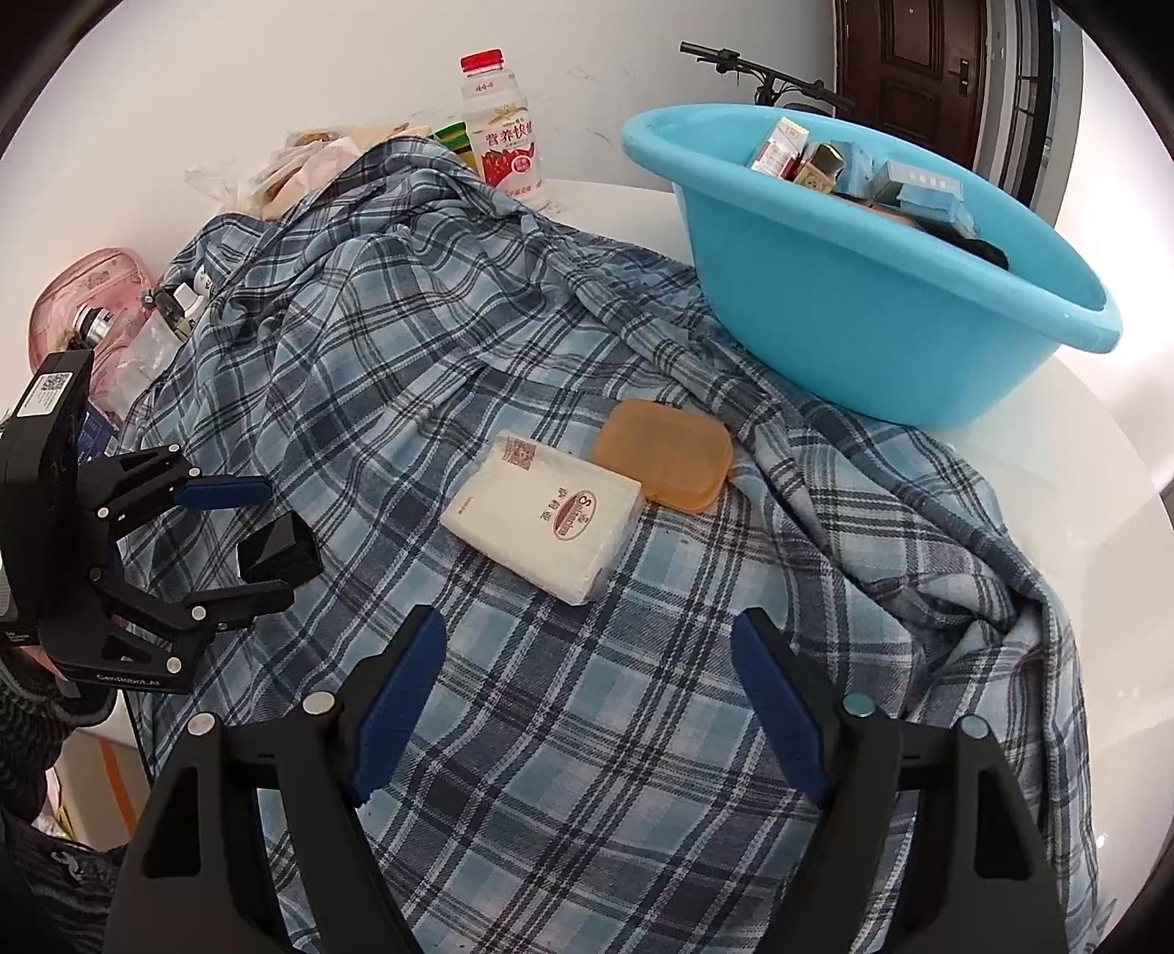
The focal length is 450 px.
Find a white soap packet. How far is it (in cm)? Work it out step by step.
Location: (548, 514)
Edges: (512, 570), (573, 456)
Apparent span = √((573 − 512)² + (570 − 456)²) = 129 px
Real span ≈ 5.6 cm
Depth = focal length × real span / apparent span = 450 × 5.6 / 129 = 19.5 cm
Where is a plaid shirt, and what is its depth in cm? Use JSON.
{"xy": [588, 789], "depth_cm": 13.9}
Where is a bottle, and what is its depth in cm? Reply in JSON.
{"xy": [499, 127], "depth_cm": 31.5}
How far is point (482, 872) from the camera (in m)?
0.13
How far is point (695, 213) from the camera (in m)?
0.18
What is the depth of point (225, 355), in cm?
26.5
